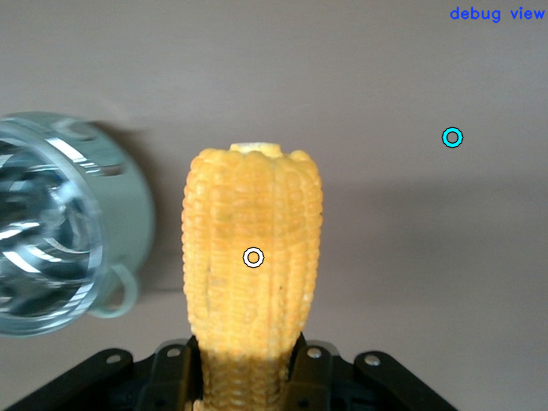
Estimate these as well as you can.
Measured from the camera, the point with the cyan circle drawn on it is 42.0 centimetres away.
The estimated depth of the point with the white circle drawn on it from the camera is 10.8 centimetres.
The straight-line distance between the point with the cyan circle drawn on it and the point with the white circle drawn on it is 40.3 centimetres.
